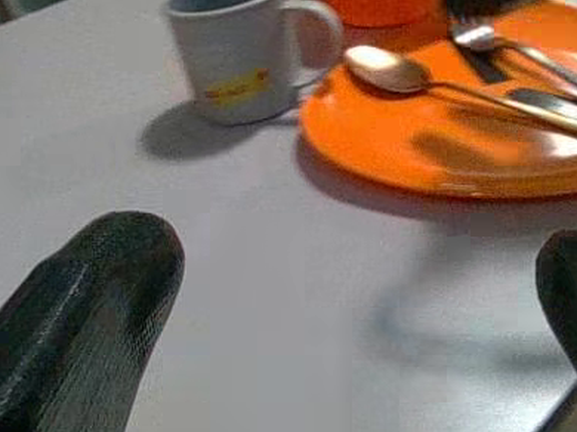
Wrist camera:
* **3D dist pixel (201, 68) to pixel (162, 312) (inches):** 11.3
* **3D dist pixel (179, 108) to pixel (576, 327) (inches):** 14.2
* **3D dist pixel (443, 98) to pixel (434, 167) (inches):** 2.8
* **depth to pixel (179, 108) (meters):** 0.420
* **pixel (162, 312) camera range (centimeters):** 9.7
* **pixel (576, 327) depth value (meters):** 0.092
